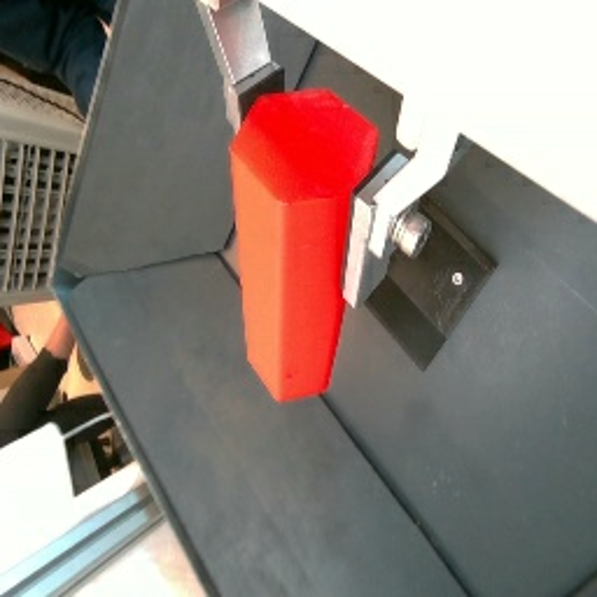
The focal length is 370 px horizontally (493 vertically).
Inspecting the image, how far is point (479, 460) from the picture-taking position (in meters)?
0.386

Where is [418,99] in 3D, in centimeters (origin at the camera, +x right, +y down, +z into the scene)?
(2.7, -3.2, 7.7)

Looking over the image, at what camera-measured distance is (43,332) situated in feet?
7.371

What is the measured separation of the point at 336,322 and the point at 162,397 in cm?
38.1

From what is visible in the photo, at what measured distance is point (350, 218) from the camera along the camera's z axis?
0.367ft

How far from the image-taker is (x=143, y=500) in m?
0.466

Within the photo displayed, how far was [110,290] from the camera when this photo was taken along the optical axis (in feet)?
1.737

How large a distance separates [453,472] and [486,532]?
0.055m

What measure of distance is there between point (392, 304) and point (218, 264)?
267 mm

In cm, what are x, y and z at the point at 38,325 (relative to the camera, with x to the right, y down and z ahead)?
(-160.4, 12.8, 228.3)

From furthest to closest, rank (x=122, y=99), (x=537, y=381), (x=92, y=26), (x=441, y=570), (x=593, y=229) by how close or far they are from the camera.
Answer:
(x=92, y=26) > (x=122, y=99) > (x=441, y=570) > (x=537, y=381) > (x=593, y=229)

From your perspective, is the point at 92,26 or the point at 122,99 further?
the point at 92,26

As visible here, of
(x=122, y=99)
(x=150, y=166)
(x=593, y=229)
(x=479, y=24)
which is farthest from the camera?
(x=150, y=166)

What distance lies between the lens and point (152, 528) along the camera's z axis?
475 mm

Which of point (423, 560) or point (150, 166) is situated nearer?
point (423, 560)

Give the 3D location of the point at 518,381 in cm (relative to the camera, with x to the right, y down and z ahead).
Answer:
(22.8, 6.3, 36.2)

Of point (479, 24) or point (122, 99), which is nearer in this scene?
point (479, 24)

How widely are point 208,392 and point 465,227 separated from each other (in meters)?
0.338

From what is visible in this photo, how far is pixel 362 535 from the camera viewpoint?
1.352 ft

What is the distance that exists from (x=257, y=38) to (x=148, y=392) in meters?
0.417

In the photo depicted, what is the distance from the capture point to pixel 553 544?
356 millimetres

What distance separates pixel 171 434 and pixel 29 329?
2456mm

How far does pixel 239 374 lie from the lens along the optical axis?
1.579 ft
